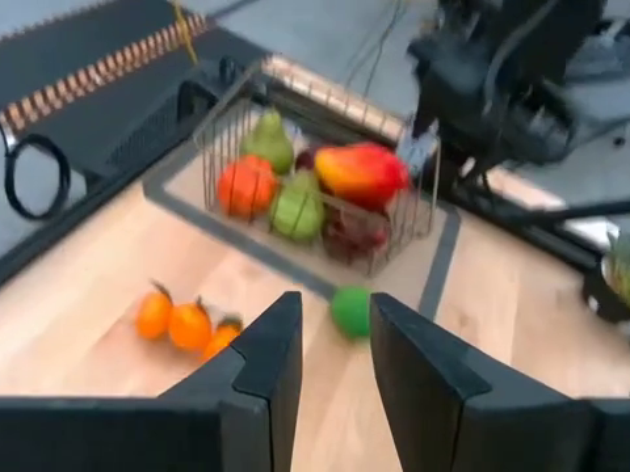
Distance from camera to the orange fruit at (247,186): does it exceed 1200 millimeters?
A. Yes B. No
B.
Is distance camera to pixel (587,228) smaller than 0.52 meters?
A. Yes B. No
B.
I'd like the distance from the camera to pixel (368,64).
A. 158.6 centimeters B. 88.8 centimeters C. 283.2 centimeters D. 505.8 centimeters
C.
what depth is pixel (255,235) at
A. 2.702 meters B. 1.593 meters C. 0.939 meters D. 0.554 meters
D.
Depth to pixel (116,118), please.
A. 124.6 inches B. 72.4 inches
B.
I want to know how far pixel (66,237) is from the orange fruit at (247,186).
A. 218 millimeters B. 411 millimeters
A.
